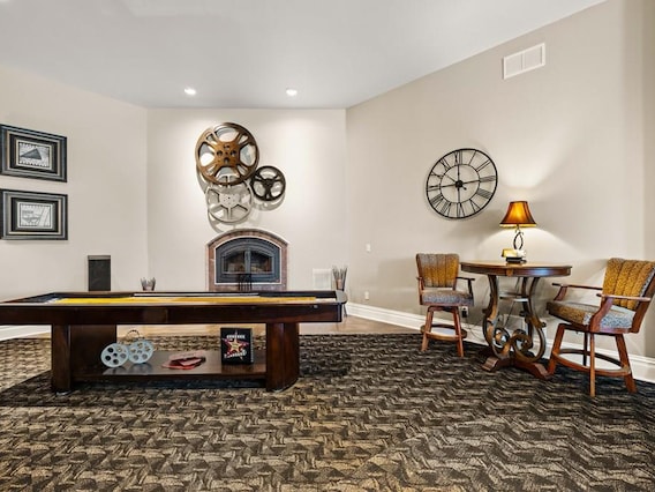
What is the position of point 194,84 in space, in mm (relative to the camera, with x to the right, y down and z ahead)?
(-1761, -2130, 5096)

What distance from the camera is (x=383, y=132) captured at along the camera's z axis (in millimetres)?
5447

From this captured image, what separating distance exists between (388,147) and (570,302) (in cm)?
306

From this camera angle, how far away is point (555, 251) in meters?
3.69

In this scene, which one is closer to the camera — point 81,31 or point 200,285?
point 81,31

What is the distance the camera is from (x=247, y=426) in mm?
2332

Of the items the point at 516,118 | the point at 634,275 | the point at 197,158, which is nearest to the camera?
the point at 634,275

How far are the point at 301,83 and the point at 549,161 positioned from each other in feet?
10.2

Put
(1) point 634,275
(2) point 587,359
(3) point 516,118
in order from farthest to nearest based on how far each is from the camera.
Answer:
(3) point 516,118
(2) point 587,359
(1) point 634,275

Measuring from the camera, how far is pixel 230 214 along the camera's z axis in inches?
235

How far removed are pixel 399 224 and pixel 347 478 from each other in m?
3.82

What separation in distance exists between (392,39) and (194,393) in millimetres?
3825

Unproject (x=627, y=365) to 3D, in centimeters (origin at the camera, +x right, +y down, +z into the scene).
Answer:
(221, 88, 280)

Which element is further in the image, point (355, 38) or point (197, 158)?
point (197, 158)

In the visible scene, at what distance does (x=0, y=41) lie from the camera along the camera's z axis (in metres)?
3.99

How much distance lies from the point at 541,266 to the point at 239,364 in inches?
103

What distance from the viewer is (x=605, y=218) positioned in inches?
132

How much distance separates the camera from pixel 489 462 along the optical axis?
1.94 metres

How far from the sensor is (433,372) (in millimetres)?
3294

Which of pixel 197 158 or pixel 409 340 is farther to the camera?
pixel 197 158

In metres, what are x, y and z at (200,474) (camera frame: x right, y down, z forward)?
(-0.62, 1.10, 1.87)

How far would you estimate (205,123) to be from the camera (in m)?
5.98

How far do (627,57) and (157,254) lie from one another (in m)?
6.15
